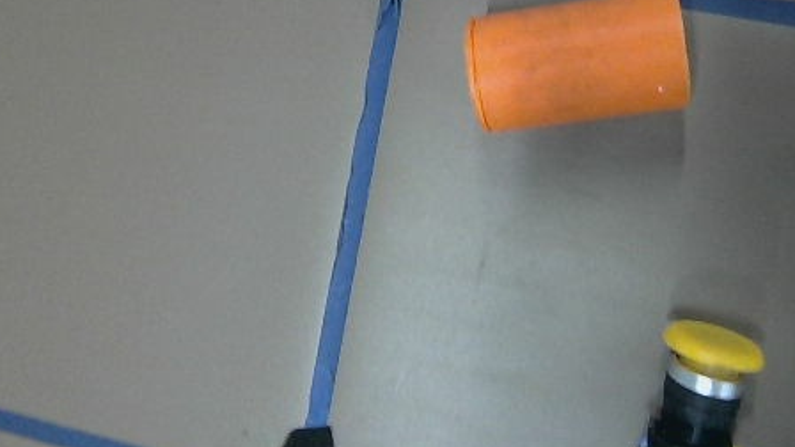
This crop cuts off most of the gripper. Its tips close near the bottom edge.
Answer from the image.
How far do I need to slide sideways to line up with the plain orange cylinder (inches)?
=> Right: 0.8 inches.
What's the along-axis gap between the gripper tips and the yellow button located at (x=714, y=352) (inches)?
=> 5.5 inches.
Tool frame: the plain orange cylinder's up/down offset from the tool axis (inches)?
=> Up: 2.9 inches.
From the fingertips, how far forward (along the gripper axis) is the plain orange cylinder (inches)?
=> 5.6 inches.
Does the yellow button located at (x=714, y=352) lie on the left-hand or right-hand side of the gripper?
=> Right.
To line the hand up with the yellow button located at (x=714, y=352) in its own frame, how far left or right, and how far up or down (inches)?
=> Right: 2.3 inches, down: 1.3 inches.
